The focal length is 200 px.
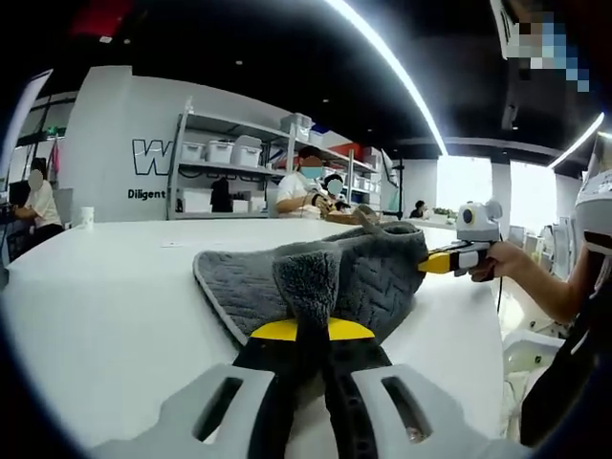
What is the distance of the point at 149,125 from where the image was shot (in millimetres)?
1731

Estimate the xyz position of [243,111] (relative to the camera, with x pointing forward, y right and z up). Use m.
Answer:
(2.663, -1.032, 1.833)

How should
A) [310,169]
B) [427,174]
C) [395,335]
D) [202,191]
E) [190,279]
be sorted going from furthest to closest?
1. [427,174]
2. [202,191]
3. [310,169]
4. [190,279]
5. [395,335]

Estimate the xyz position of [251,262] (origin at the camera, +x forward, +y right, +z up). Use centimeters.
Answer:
(29.2, -8.7, -5.0)

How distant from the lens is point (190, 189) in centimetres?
203.2

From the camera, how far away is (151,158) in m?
1.869

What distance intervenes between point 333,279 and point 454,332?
16.3 centimetres

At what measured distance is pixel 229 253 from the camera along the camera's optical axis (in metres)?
0.311

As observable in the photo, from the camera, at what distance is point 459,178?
4.275 m

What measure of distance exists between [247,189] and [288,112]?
1.694 m

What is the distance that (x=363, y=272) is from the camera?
18.9cm

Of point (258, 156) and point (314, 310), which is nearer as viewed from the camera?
point (314, 310)

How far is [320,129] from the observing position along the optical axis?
388.4 cm

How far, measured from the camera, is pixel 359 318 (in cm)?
15.8

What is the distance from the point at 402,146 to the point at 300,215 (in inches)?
193.67

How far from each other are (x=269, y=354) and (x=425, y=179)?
606.7 cm

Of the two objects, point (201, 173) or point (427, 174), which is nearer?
point (201, 173)

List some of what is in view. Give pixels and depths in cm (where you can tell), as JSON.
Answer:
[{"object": "grey towel", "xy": [363, 277], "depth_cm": 18.5}, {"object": "thin pale strip", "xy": [173, 246], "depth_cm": 40.1}, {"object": "small white cup", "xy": [86, 218]}, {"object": "wide white table", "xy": [105, 296]}]
